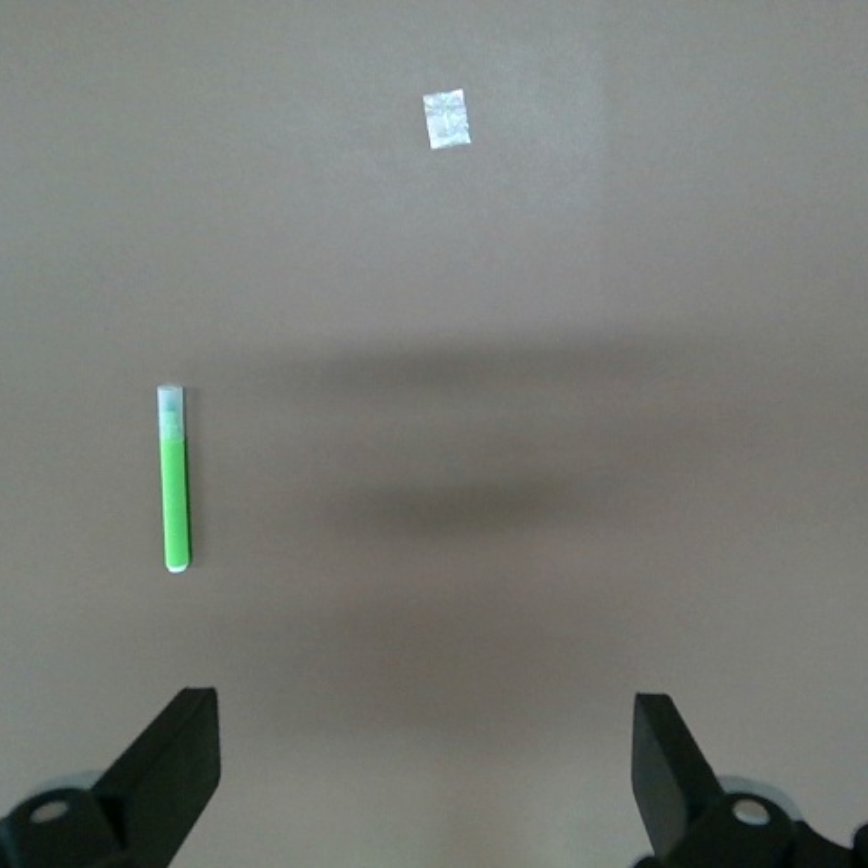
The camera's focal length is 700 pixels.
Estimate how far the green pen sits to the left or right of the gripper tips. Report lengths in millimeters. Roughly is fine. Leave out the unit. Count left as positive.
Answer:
190
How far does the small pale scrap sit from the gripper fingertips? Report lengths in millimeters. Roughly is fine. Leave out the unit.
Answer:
346
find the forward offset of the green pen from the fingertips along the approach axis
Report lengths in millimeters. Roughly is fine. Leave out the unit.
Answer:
308
